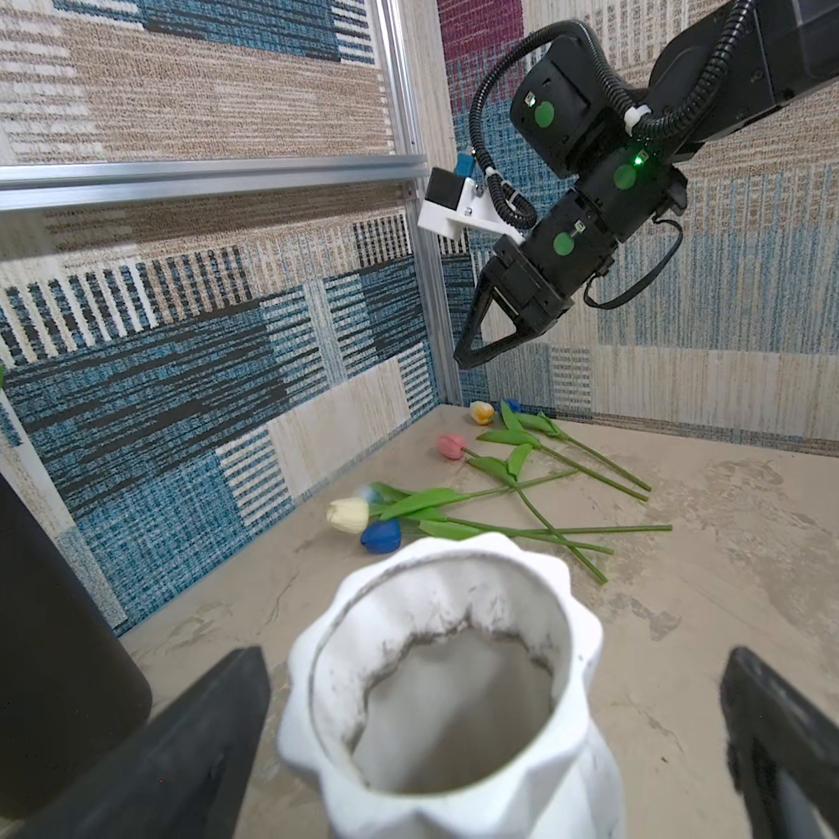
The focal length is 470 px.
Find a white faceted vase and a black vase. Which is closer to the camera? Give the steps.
White faceted vase: pixel (438, 729), depth ≈ 14.4 cm
Black vase: pixel (28, 683), depth ≈ 29.9 cm
Comparison: 14.4 < 29.9
Closer: white faceted vase
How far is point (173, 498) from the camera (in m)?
0.53
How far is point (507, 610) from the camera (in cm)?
13.3
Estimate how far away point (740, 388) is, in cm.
64.9
